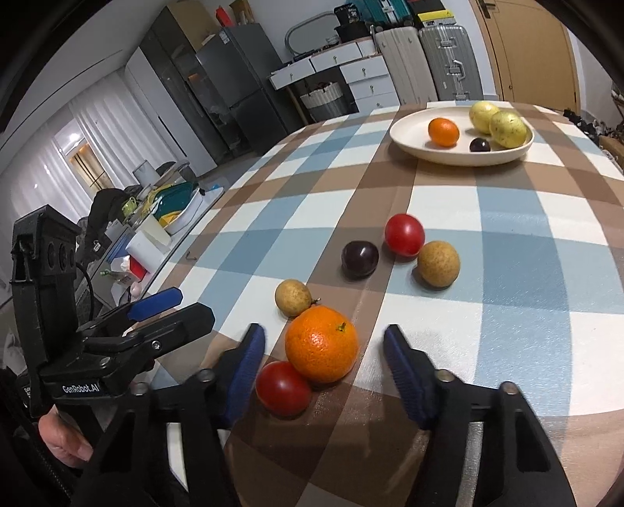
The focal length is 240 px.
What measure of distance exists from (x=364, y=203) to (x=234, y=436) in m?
0.23

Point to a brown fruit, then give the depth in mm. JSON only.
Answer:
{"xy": [438, 263], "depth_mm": 126}

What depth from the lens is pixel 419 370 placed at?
8.0 cm

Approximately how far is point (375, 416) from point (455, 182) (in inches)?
8.33

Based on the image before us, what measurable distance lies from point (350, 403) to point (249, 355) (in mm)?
63

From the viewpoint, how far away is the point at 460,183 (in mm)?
192

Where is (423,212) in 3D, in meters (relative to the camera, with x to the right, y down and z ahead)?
(0.086, -0.049, 0.188)

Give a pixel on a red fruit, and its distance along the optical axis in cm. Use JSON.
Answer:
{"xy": [405, 234], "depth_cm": 14.8}

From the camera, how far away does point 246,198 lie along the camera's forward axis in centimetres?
37.0

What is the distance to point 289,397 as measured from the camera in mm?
107

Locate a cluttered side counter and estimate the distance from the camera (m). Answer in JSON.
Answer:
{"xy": [168, 215], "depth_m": 0.679}

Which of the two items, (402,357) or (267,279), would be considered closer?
(402,357)

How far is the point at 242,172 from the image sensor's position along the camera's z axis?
7.144 ft

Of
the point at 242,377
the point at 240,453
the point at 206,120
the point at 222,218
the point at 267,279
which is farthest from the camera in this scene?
the point at 206,120

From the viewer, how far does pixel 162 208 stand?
725 mm

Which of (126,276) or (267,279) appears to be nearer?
(267,279)

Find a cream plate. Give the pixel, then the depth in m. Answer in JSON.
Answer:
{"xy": [406, 137], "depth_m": 0.276}

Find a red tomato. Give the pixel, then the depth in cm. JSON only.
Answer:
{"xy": [283, 387], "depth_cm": 10.9}

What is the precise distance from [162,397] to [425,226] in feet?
0.65

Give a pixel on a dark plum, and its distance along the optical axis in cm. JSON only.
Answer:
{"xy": [479, 145], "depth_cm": 18.7}

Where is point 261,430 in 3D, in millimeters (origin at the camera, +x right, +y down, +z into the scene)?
(-38, 100, 122)

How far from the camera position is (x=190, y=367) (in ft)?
0.59

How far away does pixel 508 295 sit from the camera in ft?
0.37
